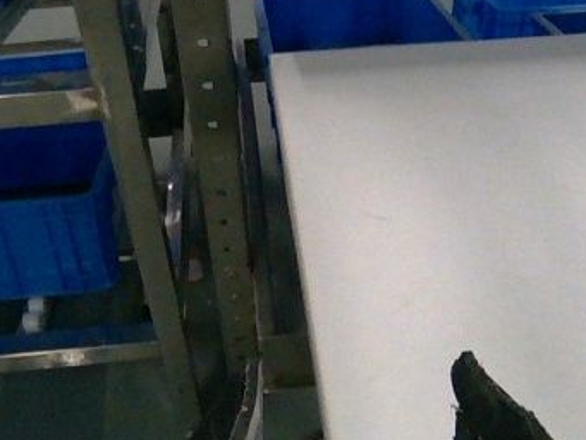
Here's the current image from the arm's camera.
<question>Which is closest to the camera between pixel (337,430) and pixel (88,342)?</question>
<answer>pixel (337,430)</answer>
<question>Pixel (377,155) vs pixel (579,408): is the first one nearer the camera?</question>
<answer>Nope.</answer>
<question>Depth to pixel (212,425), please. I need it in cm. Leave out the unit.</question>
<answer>8.3</answer>
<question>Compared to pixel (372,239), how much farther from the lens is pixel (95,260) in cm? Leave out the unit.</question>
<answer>55.7</answer>
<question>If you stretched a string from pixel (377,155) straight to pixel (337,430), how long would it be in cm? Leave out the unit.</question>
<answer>21.7</answer>
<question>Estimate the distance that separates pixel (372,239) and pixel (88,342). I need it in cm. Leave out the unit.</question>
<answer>63.7</answer>
